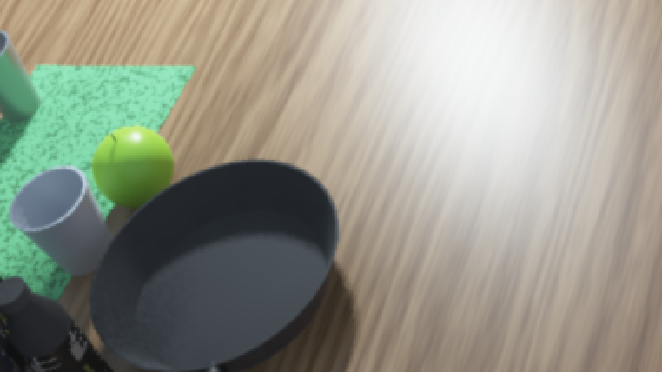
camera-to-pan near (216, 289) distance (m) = 1.188
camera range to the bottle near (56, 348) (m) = 1.083
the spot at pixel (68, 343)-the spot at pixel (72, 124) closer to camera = spot at pixel (68, 343)
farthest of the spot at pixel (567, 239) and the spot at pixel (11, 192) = spot at pixel (11, 192)
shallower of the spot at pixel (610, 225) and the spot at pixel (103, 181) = spot at pixel (610, 225)
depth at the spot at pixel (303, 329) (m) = 1.123
